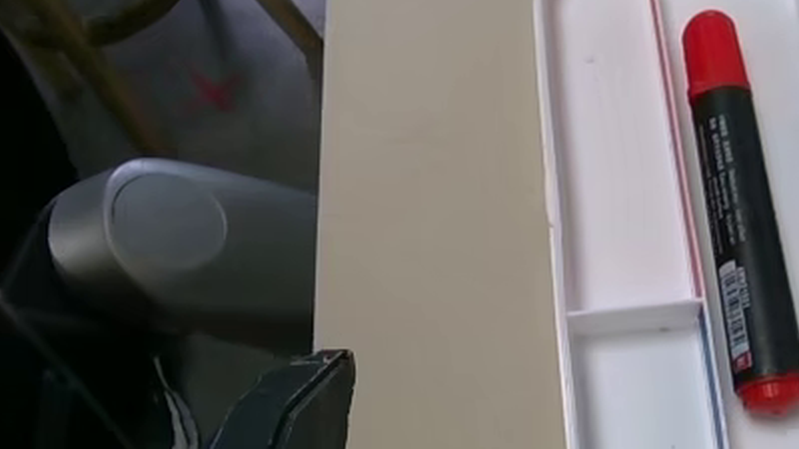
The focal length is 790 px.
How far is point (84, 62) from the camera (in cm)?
102.2
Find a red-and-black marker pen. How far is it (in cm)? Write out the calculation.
Position in the image: (760, 322)
Edges: (710, 217), (771, 208)
Apparent size = sqrt((771 - 710)^2 + (217 - 208)^2) = 62 px
Physical size: about 1.6 cm
Depth = focal length * physical size / apparent size = 790 * 1.6 / 62 = 20.4 cm
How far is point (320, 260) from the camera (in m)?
0.24
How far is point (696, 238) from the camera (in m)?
0.21
